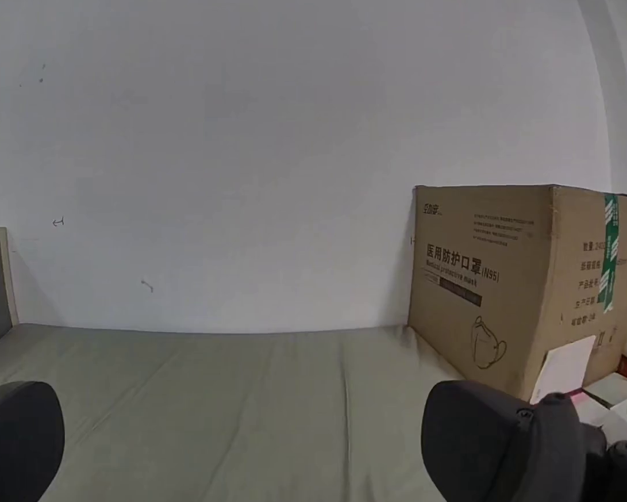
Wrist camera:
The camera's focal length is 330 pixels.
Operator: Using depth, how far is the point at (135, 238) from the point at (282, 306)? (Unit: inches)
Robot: ~21.1 in
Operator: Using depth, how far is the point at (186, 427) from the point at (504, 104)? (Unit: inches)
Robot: ~59.6 in
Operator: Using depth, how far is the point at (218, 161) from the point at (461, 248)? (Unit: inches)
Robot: ~30.2 in
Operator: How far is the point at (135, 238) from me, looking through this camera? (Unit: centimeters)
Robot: ~94.7 cm
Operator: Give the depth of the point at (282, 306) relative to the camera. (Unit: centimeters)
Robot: ~107.8 cm
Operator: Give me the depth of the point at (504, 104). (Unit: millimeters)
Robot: ~1132 mm
